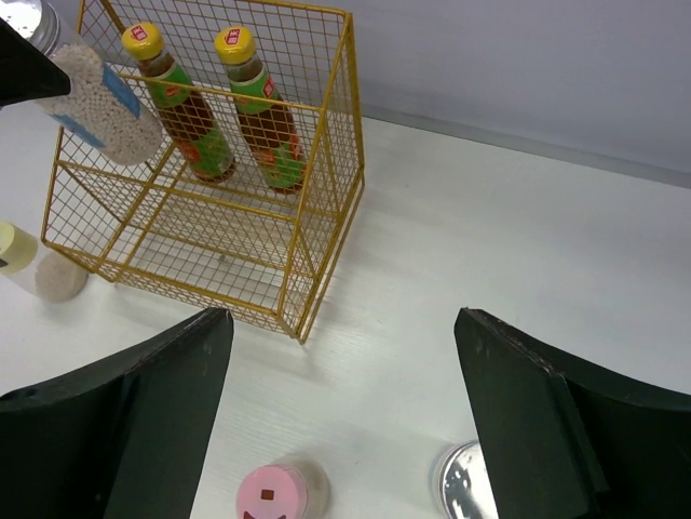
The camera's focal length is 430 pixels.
- the yellow-green cap seen at [233, 43] real width: 3.1 cm
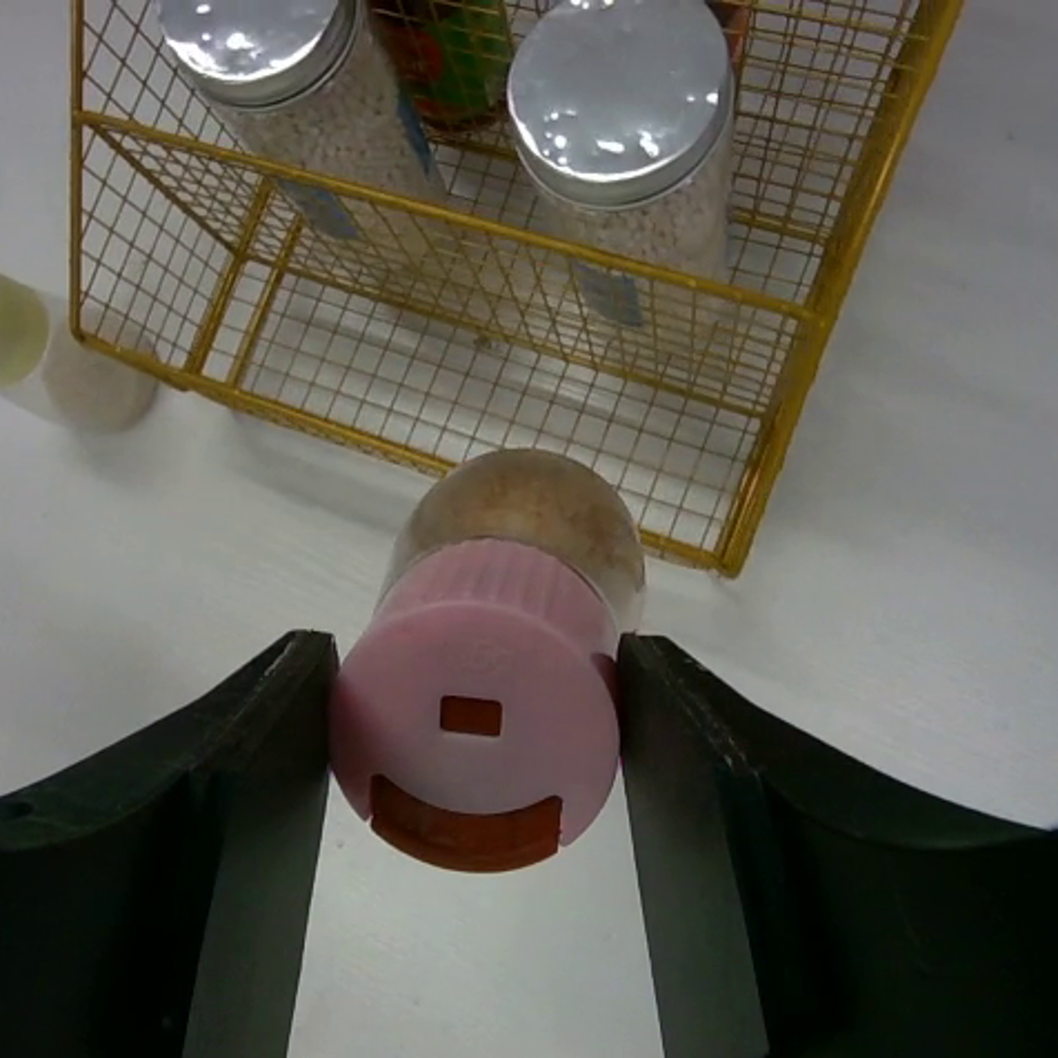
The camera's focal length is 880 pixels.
- the pink-capped bottle real width: 3.8 cm
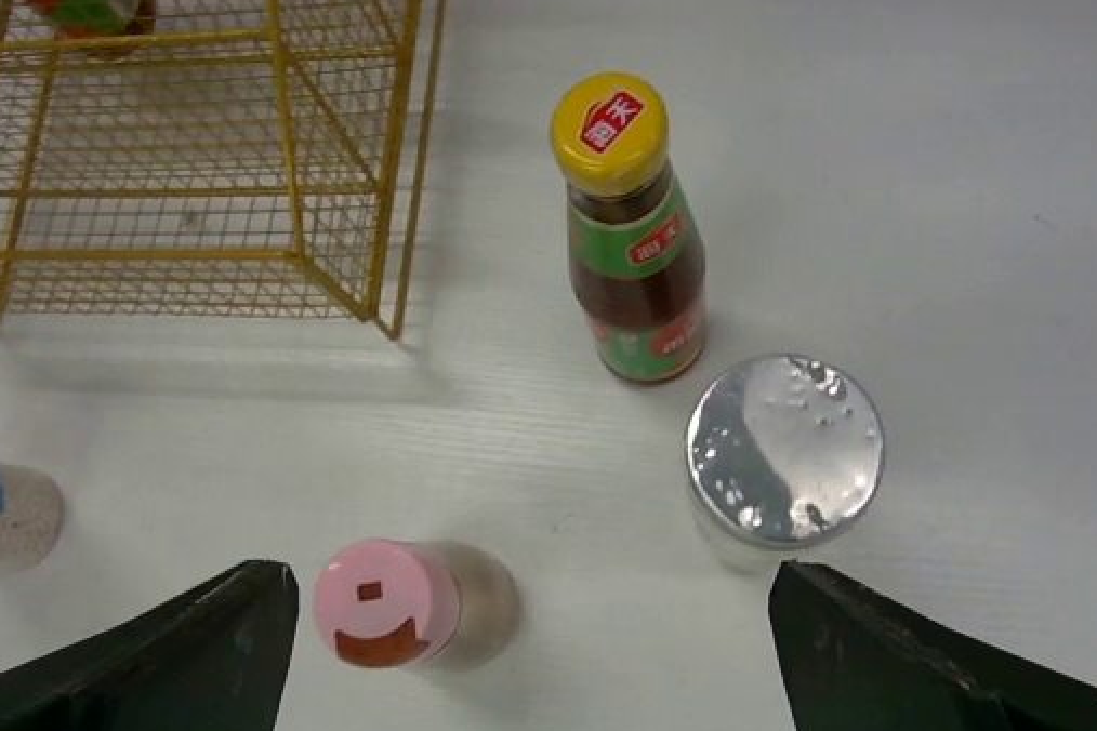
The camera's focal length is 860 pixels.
- the silver-lidded jar real width: 5.8 cm
